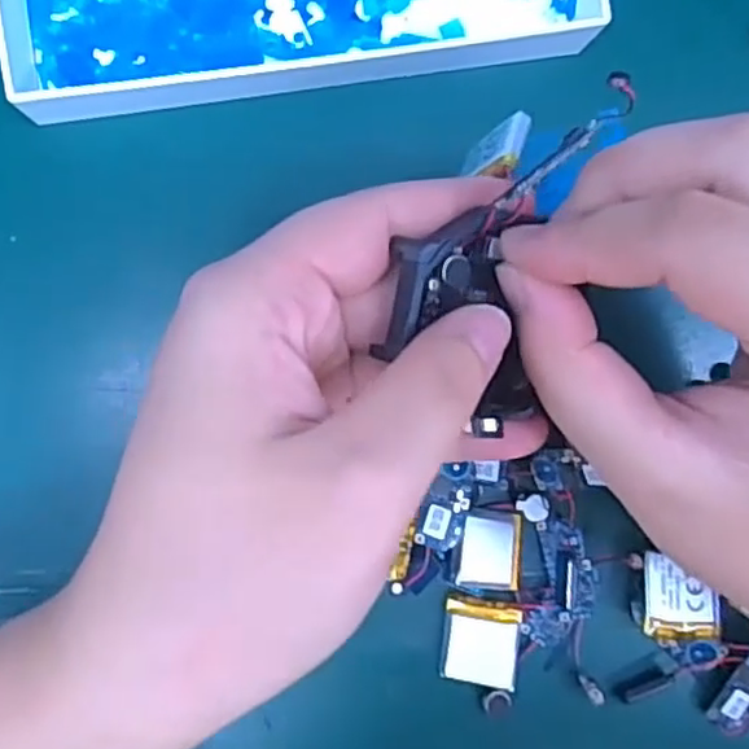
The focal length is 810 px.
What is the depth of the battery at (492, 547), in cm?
23.7
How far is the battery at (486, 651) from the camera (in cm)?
23.6
